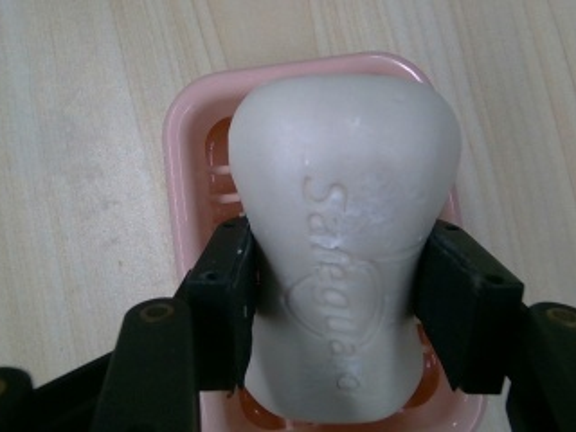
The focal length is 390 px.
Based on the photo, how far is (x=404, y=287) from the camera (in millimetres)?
87

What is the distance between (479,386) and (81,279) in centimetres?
13.5

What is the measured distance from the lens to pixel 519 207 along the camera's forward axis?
14.5 cm

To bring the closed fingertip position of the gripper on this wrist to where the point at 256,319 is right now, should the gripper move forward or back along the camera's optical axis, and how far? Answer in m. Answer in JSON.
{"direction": "back", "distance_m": 0.019}

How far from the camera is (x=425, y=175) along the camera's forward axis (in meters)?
0.08

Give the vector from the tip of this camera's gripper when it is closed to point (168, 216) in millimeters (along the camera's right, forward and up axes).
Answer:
(-56, 35, 8)

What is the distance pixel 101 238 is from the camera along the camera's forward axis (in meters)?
0.15

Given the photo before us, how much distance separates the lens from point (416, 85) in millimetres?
82

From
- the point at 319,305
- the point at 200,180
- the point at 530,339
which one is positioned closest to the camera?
the point at 530,339

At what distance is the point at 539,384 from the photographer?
0.06 m

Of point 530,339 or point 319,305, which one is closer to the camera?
point 530,339

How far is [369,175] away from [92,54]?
13.1cm

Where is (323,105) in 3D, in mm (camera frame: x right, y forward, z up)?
(7, 77, 22)

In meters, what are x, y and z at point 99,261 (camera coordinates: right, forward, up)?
(-0.070, 0.147, -0.017)

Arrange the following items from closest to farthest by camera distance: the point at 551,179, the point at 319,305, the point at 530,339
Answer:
1. the point at 530,339
2. the point at 319,305
3. the point at 551,179

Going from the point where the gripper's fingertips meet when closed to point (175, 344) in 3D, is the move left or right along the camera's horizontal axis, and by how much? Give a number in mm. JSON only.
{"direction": "left", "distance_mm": 28}

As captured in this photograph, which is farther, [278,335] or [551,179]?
[551,179]

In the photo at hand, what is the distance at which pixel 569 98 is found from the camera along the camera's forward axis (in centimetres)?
14.7

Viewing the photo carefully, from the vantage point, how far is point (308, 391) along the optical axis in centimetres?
8.9

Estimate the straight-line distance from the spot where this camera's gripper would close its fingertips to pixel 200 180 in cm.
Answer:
4.2

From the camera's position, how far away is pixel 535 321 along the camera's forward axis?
0.210 ft

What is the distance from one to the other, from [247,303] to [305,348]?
17mm

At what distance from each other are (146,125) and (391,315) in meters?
0.12

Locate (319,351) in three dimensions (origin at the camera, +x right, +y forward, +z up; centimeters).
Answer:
(0.7, 8.6, -3.0)

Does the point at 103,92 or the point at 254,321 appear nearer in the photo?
the point at 254,321

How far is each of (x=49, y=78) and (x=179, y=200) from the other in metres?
0.09
